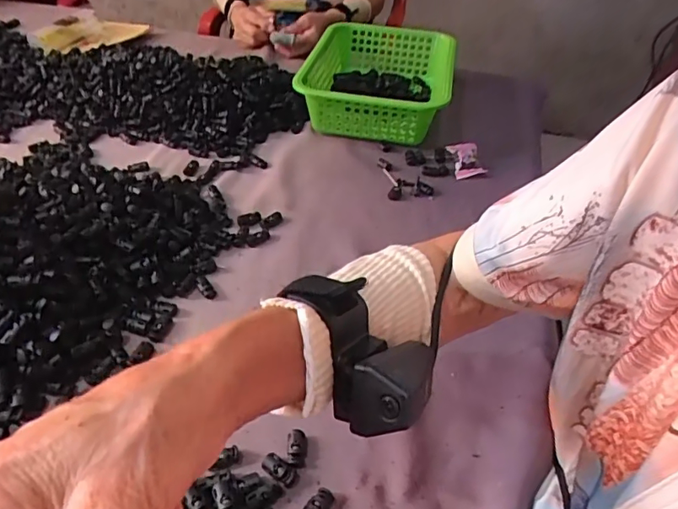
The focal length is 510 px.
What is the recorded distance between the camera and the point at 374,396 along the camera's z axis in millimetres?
233

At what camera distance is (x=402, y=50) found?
0.933 m

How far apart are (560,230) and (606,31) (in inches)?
62.53

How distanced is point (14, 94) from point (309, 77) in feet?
1.503

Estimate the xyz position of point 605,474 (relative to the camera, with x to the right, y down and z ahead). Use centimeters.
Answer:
(14.9, 12.3, 28.6)

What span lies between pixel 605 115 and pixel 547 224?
160.2cm

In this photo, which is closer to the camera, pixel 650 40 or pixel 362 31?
pixel 362 31

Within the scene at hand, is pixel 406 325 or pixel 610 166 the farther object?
pixel 406 325

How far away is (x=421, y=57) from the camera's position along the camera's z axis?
3.060 ft

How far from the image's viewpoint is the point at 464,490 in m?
0.390

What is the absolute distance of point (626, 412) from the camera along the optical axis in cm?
27.3

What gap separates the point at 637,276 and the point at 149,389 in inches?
9.34

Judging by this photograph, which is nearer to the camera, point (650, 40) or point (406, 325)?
point (406, 325)

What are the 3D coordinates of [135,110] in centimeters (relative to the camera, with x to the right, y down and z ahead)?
(-30.2, -21.3, 76.0)

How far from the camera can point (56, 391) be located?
1.424 feet

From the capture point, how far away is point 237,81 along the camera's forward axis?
79.7 cm

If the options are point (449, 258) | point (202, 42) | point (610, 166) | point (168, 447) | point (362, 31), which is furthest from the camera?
point (202, 42)

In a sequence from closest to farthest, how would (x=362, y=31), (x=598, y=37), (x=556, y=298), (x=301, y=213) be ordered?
1. (x=556, y=298)
2. (x=301, y=213)
3. (x=362, y=31)
4. (x=598, y=37)

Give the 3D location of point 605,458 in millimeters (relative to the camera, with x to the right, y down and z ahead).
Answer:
(153, 117, 295)

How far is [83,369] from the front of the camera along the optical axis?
0.445 m

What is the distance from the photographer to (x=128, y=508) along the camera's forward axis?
0.154 meters

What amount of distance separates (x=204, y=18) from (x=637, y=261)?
1.168 meters

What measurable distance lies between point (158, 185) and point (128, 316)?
193mm
